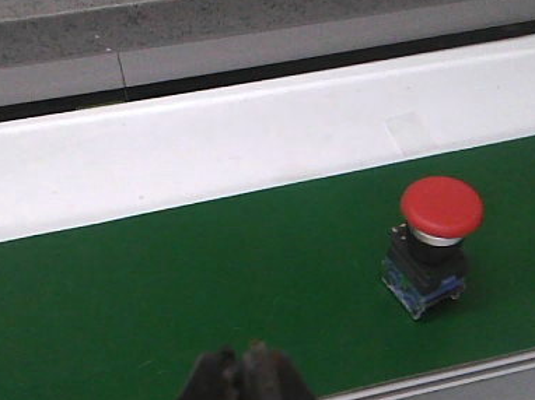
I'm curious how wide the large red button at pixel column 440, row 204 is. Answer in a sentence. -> The estimated width of the large red button at pixel column 440, row 204 is 3.7 cm.
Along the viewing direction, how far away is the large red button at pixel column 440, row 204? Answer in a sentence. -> The large red button at pixel column 440, row 204 has a depth from the camera of 33.0 cm.
